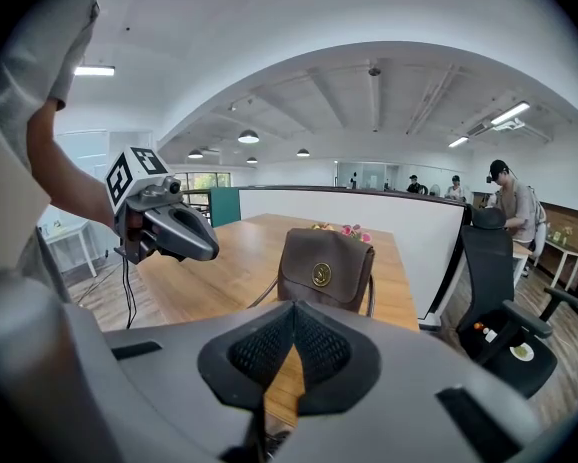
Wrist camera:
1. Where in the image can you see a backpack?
<322, 267>
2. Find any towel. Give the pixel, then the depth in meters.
I can't find the towel in this picture.
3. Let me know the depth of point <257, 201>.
Approximately 1.43 metres
